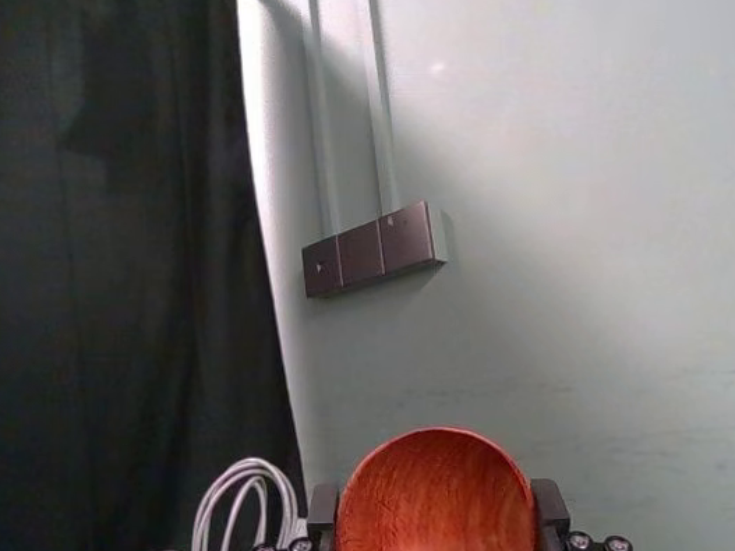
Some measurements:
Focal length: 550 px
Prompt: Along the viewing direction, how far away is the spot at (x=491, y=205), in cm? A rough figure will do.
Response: ~75 centimetres.

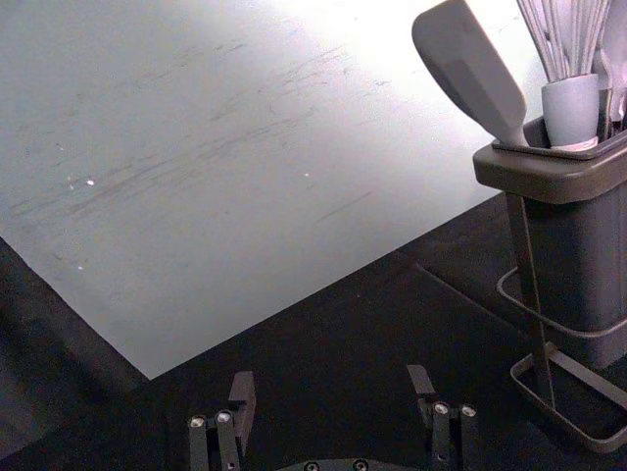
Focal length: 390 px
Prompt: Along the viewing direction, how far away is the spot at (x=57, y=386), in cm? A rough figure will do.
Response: ~54 centimetres.

